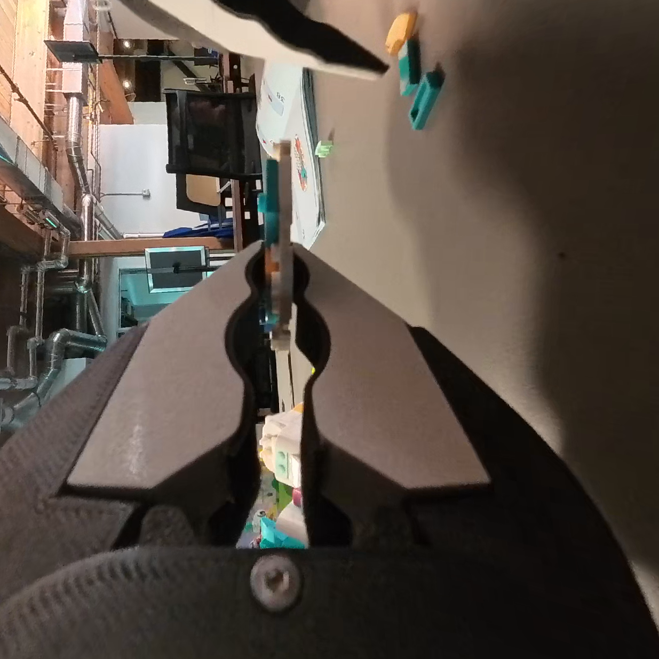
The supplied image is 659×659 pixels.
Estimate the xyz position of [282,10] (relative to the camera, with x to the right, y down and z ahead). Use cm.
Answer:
(-1.8, -11.9, 14.7)

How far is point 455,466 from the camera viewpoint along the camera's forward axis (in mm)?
73

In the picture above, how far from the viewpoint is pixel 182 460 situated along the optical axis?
0.067m

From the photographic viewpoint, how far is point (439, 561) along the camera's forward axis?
5.7cm

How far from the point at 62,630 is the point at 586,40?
119 millimetres

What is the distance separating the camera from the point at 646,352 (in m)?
0.078

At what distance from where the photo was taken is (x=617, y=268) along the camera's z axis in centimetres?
8.1

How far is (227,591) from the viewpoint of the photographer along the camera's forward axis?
51 millimetres

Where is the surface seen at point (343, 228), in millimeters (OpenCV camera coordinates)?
(6, -60, 248)

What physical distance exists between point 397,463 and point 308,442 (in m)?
0.016

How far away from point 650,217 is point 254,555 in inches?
3.06

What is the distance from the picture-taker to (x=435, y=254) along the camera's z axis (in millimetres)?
143

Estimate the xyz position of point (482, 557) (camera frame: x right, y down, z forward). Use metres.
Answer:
(0.019, 0.029, 0.062)

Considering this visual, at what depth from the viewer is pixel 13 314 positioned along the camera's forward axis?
4519 millimetres

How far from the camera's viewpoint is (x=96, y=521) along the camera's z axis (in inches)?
2.33
